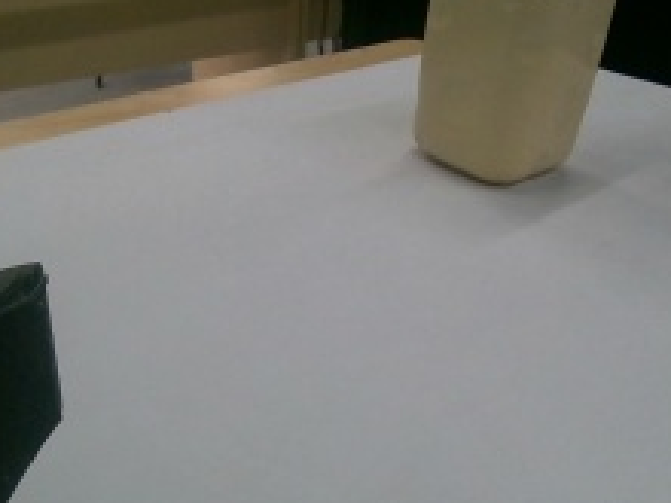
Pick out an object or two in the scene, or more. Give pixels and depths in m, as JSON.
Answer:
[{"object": "cup", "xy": [510, 65], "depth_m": 0.363}]

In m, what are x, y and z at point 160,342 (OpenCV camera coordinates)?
(-0.070, 0.036, 0.259)

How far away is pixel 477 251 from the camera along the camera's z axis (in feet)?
1.109

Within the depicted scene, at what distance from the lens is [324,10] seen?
1.961 m

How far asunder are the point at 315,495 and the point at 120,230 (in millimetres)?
184

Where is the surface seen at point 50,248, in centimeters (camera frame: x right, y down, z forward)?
(-13.6, -0.1, 31.1)

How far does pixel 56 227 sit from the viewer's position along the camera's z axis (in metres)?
0.328

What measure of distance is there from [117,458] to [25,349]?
5.49 inches

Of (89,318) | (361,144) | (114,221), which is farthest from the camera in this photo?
(361,144)

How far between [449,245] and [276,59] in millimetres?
1788

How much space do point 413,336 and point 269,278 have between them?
0.072 m

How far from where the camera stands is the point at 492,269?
0.324m

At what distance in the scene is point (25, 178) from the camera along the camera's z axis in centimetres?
37.1

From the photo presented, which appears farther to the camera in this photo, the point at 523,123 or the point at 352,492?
the point at 523,123

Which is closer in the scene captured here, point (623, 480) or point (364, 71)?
point (623, 480)

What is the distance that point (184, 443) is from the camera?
215mm

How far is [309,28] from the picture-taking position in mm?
1979

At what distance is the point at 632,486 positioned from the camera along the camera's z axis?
217 millimetres
